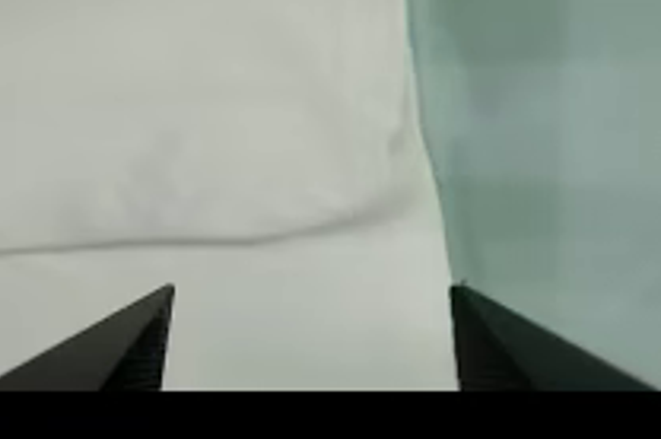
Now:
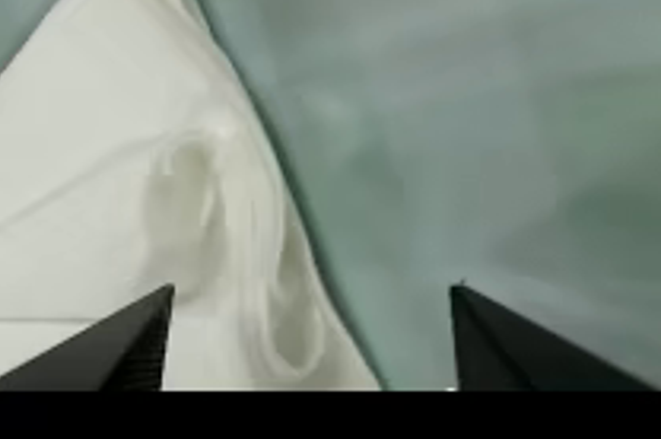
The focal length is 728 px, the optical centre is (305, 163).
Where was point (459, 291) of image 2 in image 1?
on the gripper
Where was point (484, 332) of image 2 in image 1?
on the gripper
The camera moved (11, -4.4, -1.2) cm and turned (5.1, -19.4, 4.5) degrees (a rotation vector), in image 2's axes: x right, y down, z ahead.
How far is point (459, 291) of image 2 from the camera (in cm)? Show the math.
Match in image 1: it moves with the camera, so can't triangulate
Depth by eye ≈ 19.0 cm
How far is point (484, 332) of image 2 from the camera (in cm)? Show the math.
Match in image 1: it moves with the camera, so can't triangulate
Depth by eye ≈ 16.8 cm
